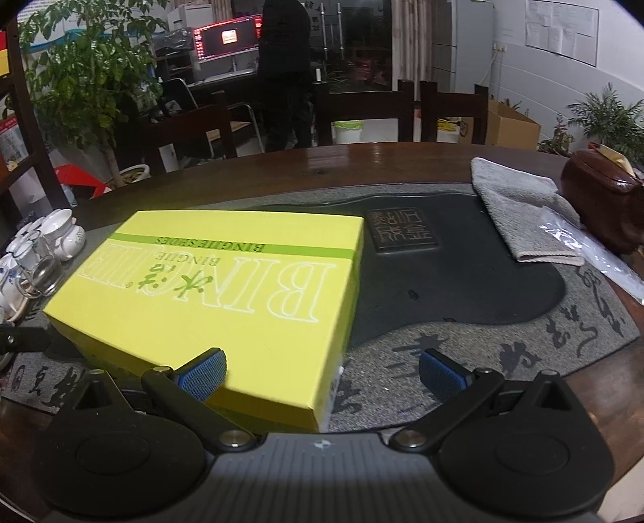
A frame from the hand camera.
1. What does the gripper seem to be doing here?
It seems to be reaching for or gripping an item on the tea table.
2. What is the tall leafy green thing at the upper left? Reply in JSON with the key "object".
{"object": "potted plant"}
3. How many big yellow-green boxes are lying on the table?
There is one yellow-green box on the table.
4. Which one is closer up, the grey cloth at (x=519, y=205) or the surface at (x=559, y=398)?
surface at (x=559, y=398)
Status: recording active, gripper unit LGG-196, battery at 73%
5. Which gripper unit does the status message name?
LGG-196
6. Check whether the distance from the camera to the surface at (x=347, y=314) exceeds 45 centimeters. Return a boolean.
False
